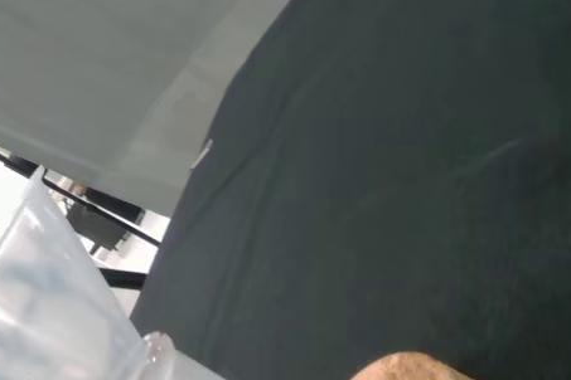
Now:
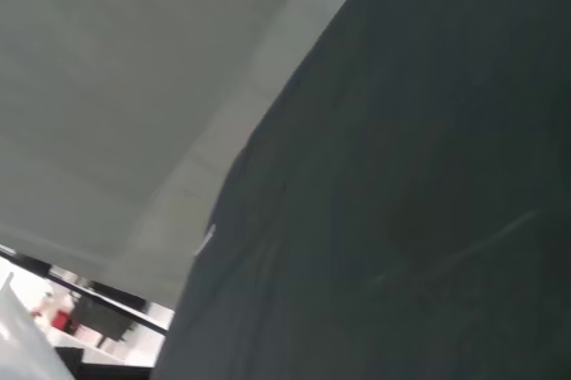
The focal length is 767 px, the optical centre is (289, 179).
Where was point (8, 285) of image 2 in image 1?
[39, 177]
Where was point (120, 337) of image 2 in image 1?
[113, 246]
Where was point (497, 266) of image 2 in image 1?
[477, 187]
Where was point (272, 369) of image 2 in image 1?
[263, 274]
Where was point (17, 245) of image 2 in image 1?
[15, 149]
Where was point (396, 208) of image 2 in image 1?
[389, 130]
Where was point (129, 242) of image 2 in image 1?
[125, 152]
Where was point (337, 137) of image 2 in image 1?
[337, 59]
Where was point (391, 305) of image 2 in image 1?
[377, 219]
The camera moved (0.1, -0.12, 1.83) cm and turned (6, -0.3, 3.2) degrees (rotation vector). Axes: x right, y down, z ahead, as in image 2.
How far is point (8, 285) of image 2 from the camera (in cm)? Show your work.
Same point in image 1: (39, 177)
Lens distortion: small
Without the rotation = (39, 177) rotated by (-6, 0.3, -3.2) degrees = (44, 271)
Shift in x = 44 − 8 = 36 px
Pixels from centre = 44 − 289 = -245 px
Depth = (focal length × move right − pixels from centre × move ahead) / shift = (767 × 0.1 − (-245) × 1.83) / 36 = (76.7 − (-448.35)) / 36 = 525.05 / 36 = 14.6 cm
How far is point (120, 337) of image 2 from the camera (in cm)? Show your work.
Same point in image 1: (113, 246)
Lens distortion: small
Without the rotation = (113, 246) rotated by (-6, 0.3, -3.2) degrees = (121, 338)
Shift in x = 121 − 120 = 1 px, too small to triangulate
Depth ≈ 486.9 cm
